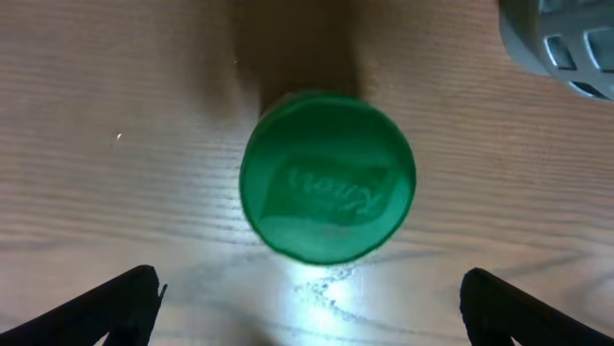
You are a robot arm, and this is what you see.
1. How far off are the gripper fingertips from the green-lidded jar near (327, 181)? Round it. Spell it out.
Four centimetres.
